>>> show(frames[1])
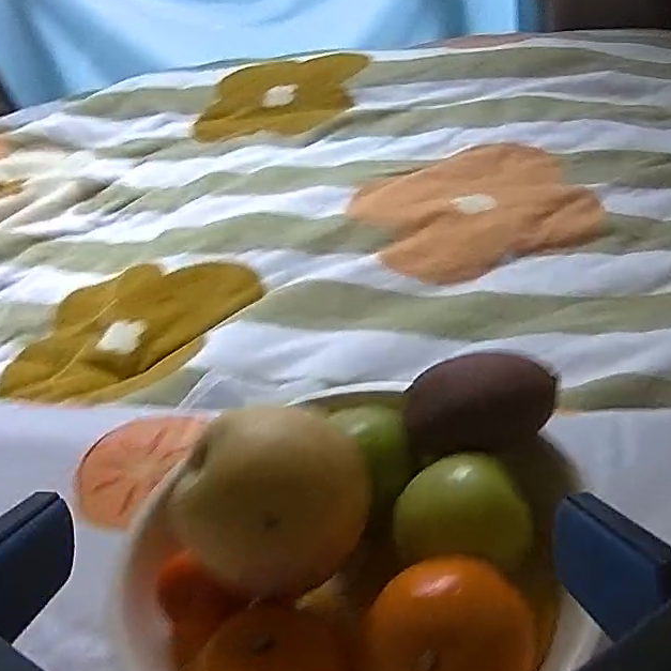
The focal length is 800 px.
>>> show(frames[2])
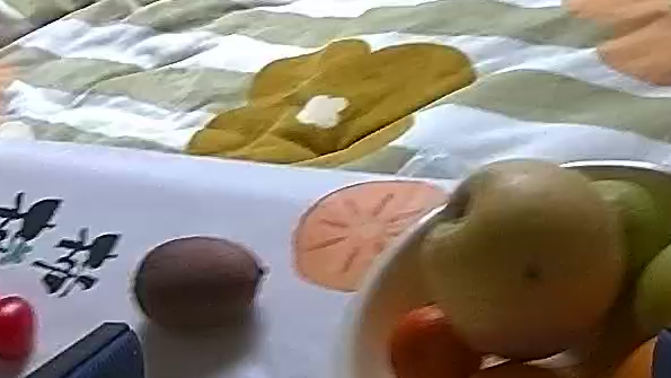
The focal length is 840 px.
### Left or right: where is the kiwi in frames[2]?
left

